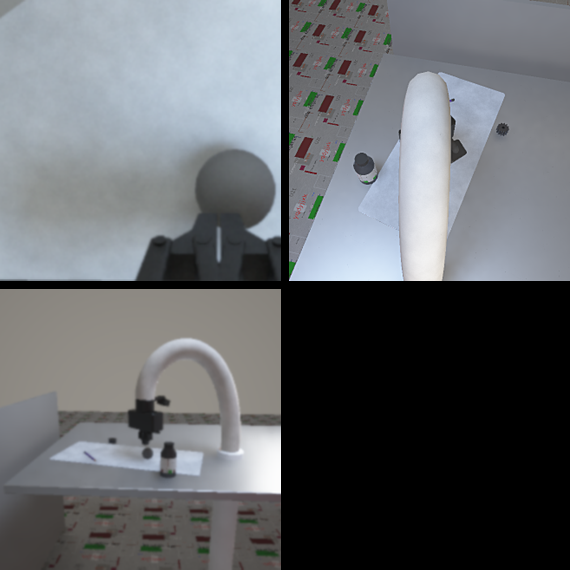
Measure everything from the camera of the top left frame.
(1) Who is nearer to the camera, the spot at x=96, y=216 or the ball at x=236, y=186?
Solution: ball at x=236, y=186
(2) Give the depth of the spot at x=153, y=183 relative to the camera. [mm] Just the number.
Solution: 197
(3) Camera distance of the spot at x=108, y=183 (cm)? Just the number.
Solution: 20
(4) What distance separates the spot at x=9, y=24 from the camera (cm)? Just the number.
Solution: 18
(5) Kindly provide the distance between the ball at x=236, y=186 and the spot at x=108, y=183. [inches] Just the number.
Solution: 3
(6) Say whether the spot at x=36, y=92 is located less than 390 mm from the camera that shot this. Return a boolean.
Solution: True
